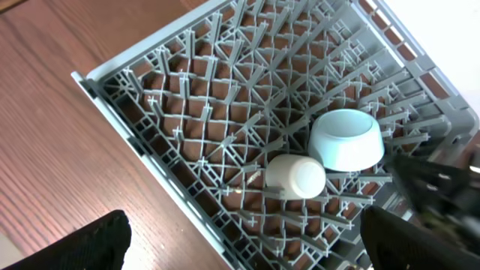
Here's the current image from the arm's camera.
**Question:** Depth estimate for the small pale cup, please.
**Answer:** 338 mm

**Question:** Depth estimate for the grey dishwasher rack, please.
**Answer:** 425 mm

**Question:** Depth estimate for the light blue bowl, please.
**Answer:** 349 mm

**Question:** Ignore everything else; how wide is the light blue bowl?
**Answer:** 107 mm

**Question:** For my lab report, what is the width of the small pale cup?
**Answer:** 66 mm

